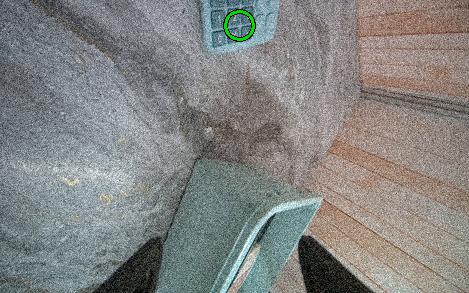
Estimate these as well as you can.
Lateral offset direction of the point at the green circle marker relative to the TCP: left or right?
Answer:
My answer: right.
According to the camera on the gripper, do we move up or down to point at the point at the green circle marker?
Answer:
It has to go up to point at the point at the green circle marker.
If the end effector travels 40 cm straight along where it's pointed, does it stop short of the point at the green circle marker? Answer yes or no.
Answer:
No.
